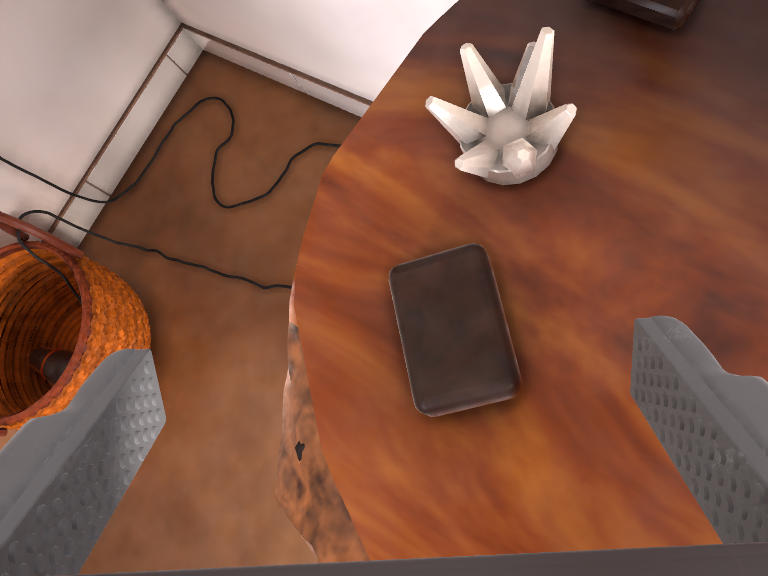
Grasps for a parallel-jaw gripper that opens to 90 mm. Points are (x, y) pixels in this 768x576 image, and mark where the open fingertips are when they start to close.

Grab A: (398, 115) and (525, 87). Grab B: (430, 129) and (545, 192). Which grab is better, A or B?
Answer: B

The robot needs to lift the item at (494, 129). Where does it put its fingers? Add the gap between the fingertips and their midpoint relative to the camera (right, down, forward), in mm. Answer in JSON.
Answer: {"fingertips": [[452, 90], [567, 158]], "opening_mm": 87, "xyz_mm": [74, -99, 416]}

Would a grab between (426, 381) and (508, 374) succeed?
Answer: No

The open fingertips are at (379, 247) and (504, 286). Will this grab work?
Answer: No

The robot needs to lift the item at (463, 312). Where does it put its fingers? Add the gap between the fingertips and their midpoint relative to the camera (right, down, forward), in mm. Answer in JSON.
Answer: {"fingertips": [[392, 351], [526, 315]], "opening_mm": 82, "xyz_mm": [43, 27, 404]}

